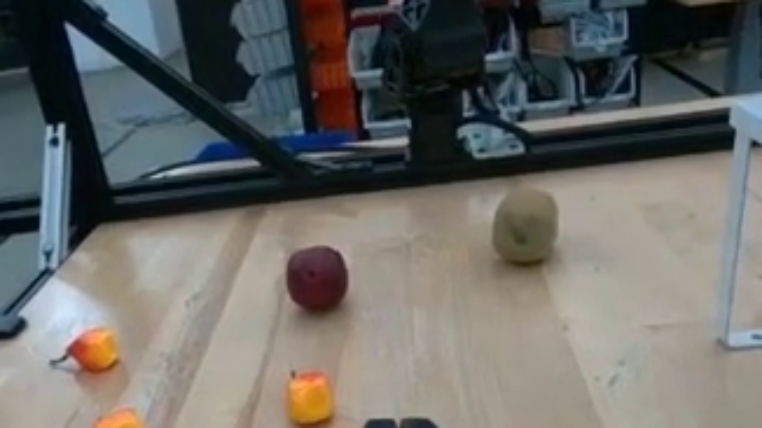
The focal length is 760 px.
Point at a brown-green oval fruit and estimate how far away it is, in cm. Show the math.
Position in the image: (529, 206)
Endpoints: (525, 188), (525, 263)
Size in the image = 263 - 188 = 75 px
Real size ≈ 5.5 cm
Distance from the camera = focal length · real size / size in the image = 760 · 5.5 / 75 = 55.7 cm
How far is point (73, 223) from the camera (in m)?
0.771
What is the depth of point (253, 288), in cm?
59.8
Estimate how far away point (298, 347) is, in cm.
50.3
